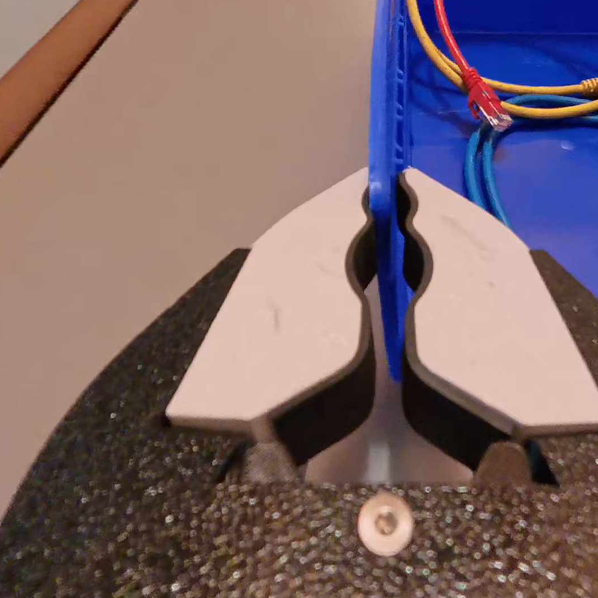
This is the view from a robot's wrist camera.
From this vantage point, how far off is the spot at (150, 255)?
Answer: 23.7 cm
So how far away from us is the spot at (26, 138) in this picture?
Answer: 30.0 cm
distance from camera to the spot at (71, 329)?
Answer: 22.3 cm
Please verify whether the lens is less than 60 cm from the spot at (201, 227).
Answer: Yep
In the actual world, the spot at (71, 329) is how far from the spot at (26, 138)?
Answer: 15.1 cm
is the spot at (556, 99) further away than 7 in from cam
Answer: Yep
